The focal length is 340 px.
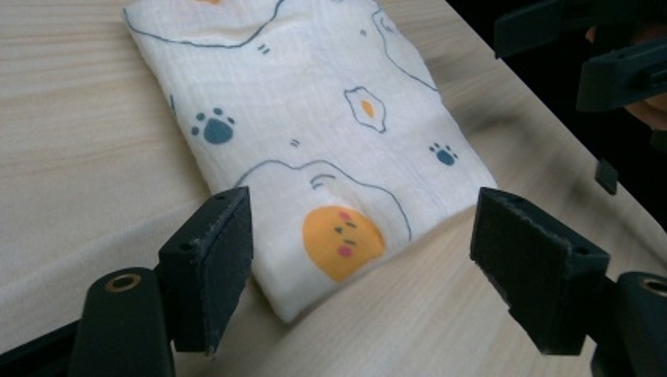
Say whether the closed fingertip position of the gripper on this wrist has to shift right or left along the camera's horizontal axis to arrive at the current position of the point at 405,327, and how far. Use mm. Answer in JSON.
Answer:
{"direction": "right", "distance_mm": 20}

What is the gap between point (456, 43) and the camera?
31.5 centimetres

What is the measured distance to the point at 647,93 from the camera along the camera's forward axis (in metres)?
0.142

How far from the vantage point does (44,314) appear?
92 mm

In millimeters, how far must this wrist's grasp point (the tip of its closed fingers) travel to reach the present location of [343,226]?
26

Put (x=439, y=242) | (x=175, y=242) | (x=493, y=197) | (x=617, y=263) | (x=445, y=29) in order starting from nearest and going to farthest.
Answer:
(x=175, y=242) → (x=493, y=197) → (x=439, y=242) → (x=617, y=263) → (x=445, y=29)

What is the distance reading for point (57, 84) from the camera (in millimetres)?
126

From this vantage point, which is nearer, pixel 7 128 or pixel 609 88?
pixel 7 128

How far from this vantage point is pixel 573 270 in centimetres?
6.6

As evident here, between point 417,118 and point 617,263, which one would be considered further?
point 617,263

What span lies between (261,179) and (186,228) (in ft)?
0.184

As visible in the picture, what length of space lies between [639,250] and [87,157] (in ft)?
1.199

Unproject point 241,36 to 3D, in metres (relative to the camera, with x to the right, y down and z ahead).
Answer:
(-0.042, -0.069, 0.153)

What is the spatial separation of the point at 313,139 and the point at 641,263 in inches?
10.96

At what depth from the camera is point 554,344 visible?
70 mm

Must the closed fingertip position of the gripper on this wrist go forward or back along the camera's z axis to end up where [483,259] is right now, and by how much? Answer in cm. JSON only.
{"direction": "back", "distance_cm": 2.0}

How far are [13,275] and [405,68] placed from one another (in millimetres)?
195

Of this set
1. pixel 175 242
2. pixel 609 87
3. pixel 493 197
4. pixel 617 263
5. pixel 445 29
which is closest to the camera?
pixel 175 242

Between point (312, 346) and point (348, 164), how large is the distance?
75 millimetres

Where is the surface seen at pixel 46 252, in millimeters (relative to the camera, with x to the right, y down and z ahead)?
(-84, 19, 99)

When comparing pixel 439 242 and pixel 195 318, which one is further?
pixel 439 242

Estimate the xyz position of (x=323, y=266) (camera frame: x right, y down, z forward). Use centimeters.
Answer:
(-0.4, 2.9, 12.6)

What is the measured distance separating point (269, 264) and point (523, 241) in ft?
0.250

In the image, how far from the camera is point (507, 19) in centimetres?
20.0

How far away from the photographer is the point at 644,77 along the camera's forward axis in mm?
137

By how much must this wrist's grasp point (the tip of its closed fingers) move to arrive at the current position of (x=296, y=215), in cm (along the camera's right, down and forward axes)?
(-2.4, 0.3, 1.6)

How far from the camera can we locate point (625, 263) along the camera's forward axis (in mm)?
249
